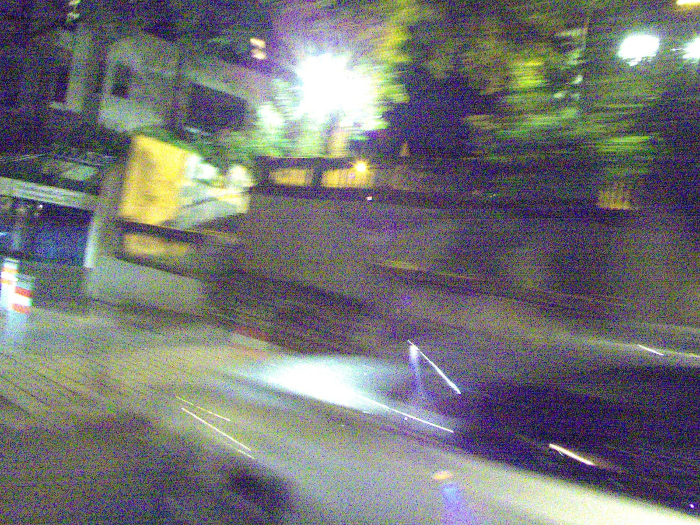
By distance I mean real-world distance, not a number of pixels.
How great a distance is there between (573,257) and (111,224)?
1071 cm

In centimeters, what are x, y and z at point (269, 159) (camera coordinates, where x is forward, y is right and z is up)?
(1284, -231, 290)

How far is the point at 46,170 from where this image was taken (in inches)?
657

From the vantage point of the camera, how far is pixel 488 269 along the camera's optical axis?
8.84m

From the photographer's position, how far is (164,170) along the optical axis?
11.7m

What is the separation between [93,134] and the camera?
19457 millimetres

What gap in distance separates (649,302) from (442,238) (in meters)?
5.17

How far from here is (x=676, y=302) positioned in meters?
4.45

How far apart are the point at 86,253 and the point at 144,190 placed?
1000cm

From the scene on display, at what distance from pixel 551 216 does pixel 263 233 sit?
7.87m

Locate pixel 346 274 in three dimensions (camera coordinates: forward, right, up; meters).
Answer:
(10.91, -0.06, -0.30)

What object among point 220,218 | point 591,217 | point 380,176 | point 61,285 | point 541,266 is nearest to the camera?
point 591,217

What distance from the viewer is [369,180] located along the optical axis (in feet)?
35.0

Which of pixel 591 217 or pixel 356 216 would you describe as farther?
pixel 356 216

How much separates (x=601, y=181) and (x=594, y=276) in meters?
3.78

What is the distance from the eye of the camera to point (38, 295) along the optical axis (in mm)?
10923

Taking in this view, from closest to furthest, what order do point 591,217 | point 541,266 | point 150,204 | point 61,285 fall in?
point 591,217, point 541,266, point 150,204, point 61,285

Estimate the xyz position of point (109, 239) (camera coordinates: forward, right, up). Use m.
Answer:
(11.16, -5.93, 0.56)

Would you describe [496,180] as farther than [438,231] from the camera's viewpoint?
No

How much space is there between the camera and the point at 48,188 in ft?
54.9

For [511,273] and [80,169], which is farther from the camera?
[80,169]

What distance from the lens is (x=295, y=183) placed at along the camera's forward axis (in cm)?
1250

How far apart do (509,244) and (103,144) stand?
1789cm
